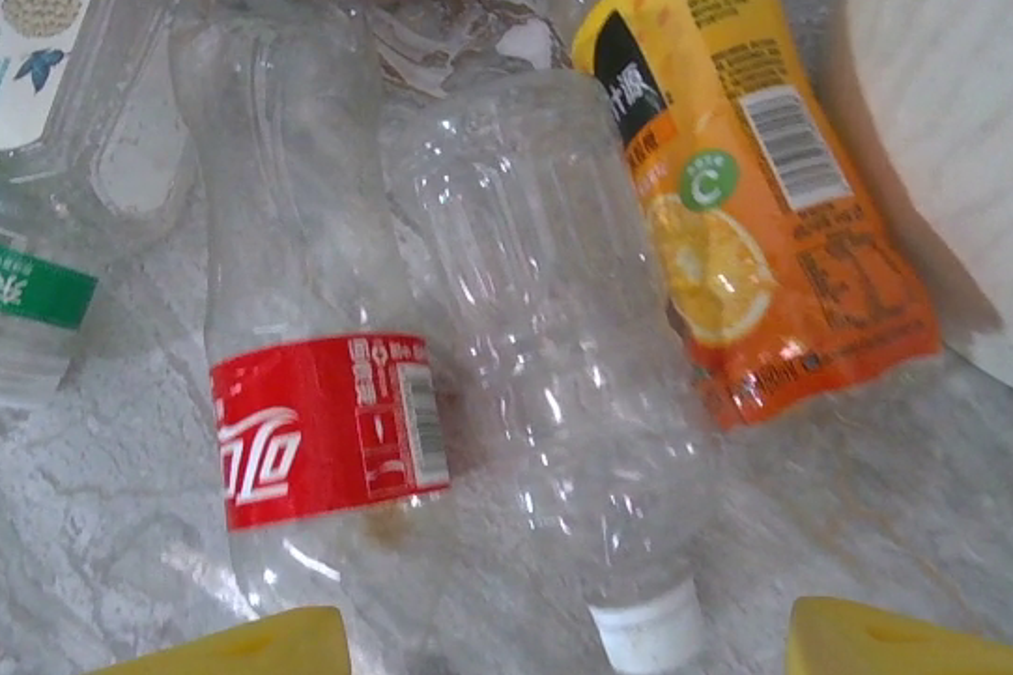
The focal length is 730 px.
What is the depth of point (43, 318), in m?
0.225
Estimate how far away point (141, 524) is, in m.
0.249
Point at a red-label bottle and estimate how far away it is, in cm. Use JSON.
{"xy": [316, 425], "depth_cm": 18.3}
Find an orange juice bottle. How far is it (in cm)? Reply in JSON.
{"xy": [763, 193], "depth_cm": 18.2}
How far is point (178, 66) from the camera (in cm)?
21.3
